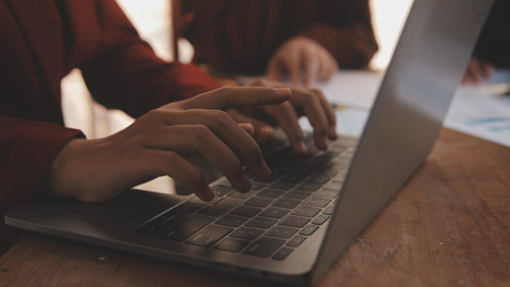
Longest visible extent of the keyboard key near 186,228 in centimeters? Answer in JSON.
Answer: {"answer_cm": 3.7}
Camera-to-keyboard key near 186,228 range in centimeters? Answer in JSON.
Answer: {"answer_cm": 44.8}
